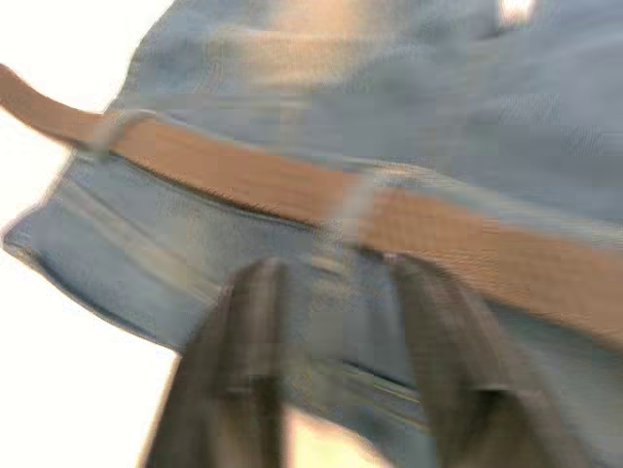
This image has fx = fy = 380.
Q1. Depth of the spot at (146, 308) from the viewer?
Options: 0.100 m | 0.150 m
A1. 0.150 m

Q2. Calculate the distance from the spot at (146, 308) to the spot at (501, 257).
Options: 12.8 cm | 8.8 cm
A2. 12.8 cm

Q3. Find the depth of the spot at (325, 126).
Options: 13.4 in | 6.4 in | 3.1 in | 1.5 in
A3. 6.4 in

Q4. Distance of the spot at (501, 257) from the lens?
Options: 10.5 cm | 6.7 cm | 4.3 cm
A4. 10.5 cm

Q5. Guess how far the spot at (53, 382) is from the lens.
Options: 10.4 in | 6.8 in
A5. 6.8 in

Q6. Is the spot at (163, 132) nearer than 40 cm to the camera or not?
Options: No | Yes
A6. Yes

